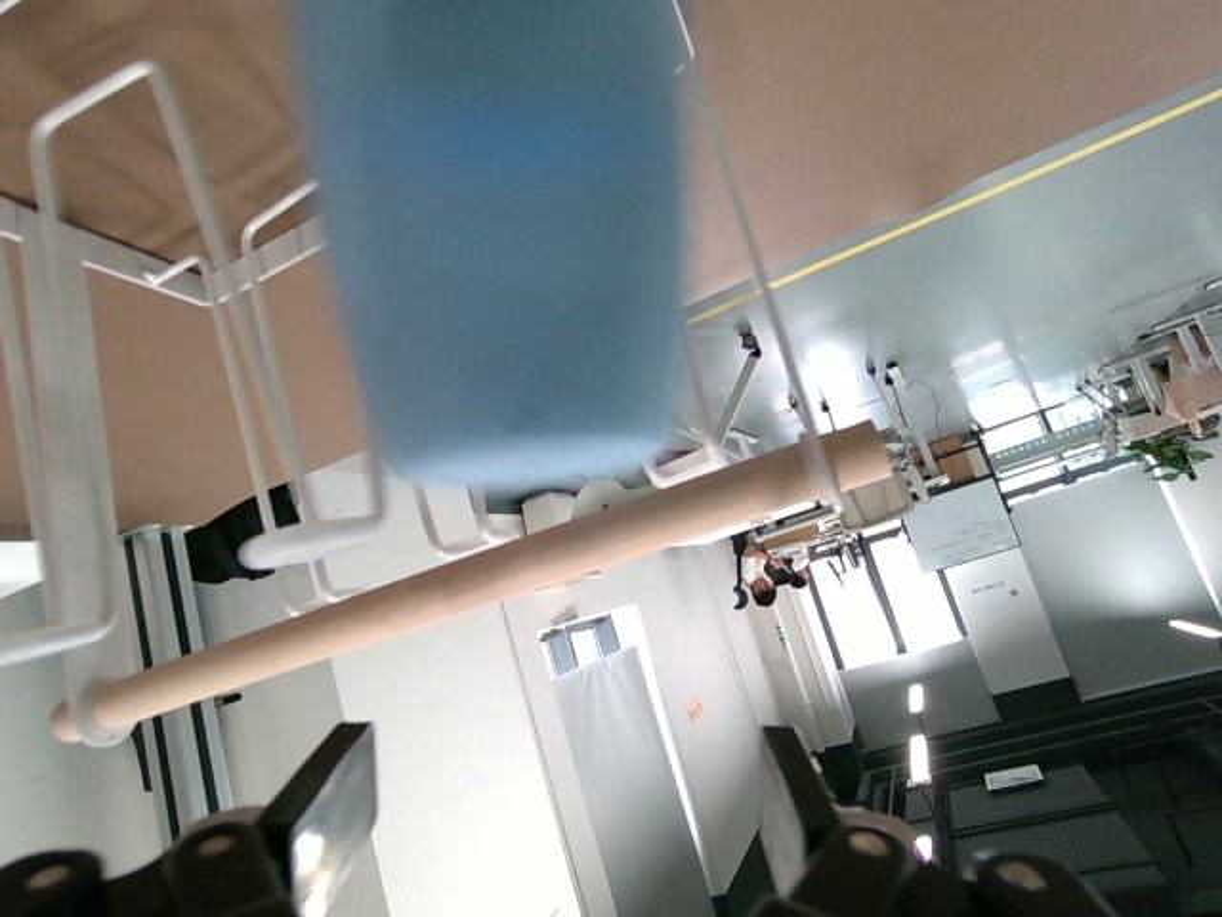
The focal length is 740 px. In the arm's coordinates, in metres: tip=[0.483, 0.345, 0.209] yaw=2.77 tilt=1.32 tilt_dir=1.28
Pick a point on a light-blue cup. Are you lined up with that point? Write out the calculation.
Light-blue cup: at (493, 138)
Spot straight below the gripper: above the picture
Offset right in the picture ≈ 0.022 m
Offset up in the picture ≈ 0.060 m (as if seen from straight overhead; perspective puts the point's pixel below the landing spot)
Picture right, in the arm's axes = (cos(yaw), sin(yaw)) = (cos(2.77), sin(2.77)) = (-0.932, 0.363)
Picture up, in the arm's axes = (-sin(yaw), cos(yaw)) = (-0.363, -0.932)
Move = offset right * picture right + offset up * picture up = 0.022 * (-0.932, 0.363) + 0.060 * (-0.363, -0.932) = (-0.042, -0.048) m
Goal = tip + move = (0.483, 0.345) + (-0.042, -0.048) = (0.441, 0.297) m
Length of the move = sqrt((-0.042)^2 + (-0.048)^2) = 0.064 m
Lined up (within 0.02 m)? 0.064 >= 0.02, so no
